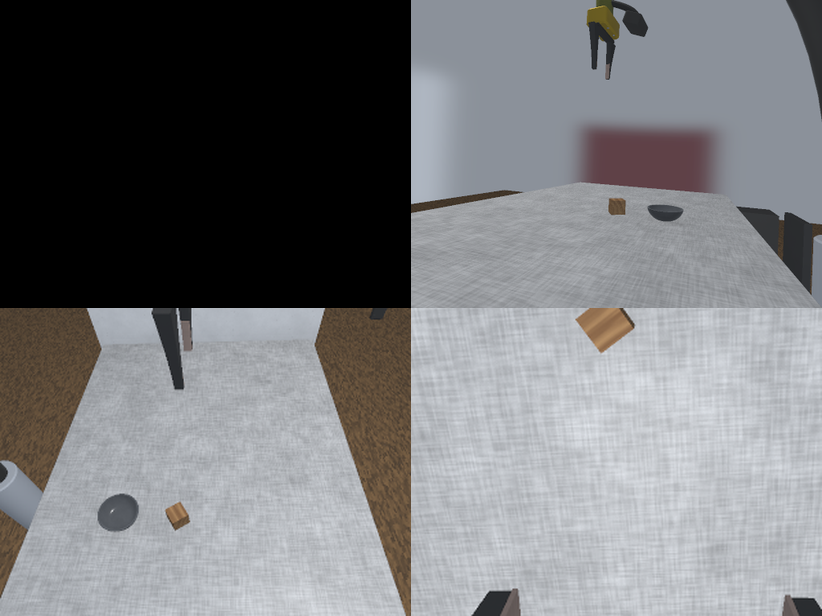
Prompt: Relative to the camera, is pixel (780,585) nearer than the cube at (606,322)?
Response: Nope.

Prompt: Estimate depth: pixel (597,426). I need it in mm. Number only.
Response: 443

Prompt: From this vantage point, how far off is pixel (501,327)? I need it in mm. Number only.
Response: 416

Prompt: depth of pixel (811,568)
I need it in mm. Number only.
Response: 484

